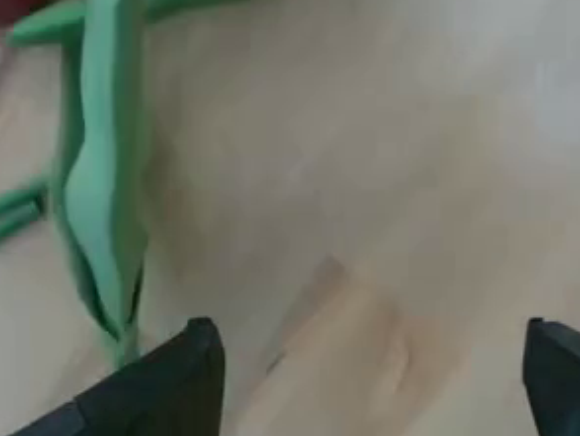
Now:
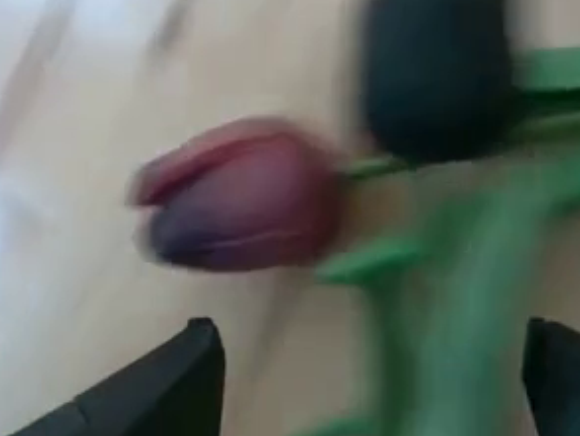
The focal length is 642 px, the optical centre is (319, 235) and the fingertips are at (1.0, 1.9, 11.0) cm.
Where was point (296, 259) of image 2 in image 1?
[5, 21]
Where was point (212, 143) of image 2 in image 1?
out of view
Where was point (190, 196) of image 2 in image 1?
out of view
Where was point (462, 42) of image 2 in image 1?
out of view
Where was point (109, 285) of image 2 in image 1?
out of view
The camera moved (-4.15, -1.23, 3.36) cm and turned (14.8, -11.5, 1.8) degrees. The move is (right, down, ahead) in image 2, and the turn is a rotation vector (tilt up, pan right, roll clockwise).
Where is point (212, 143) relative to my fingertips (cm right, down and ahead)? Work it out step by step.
Match in image 1: out of view, so can't triangulate
Estimated depth: about 13.3 cm
Right of the camera = (x - centre x) * depth / focal length = (212 - 319) * 13.3 / 642 = -2.2 cm
Down from the camera = (y - centre y) * depth / focal length = (143 - 235) * 13.3 / 642 = -1.9 cm
Offset = (right, down, depth) - fingertips = (-2.2, -1.9, 13.3) - (1.0, 1.9, 11.0) = (-3.2, -3.8, 2.3) cm
Is that point where the fingertips would close? no
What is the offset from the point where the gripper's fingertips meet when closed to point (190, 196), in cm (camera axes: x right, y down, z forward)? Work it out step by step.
Match in image 1: out of view, so can't triangulate
Estimated depth: about 13.2 cm
Right of the camera = (x - centre x) * depth / focal length = (190 - 319) * 13.2 / 642 = -2.7 cm
Down from the camera = (y - centre y) * depth / focal length = (196 - 235) * 13.2 / 642 = -0.8 cm
Offset = (right, down, depth) - fingertips = (-2.7, -0.8, 13.2) - (1.0, 1.9, 11.0) = (-3.7, -2.7, 2.2) cm
Is that point where the fingertips would close? no
